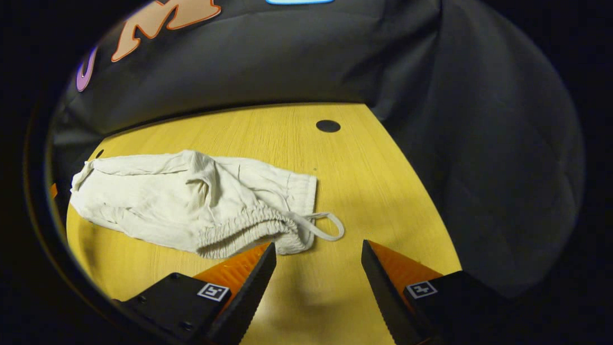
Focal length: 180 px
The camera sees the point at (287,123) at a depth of 0.363 m.
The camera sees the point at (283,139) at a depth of 0.322 m.
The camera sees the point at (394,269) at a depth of 0.088 m.
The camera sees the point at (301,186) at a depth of 0.237 m.
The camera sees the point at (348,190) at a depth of 0.242 m.
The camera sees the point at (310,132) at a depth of 0.343 m.
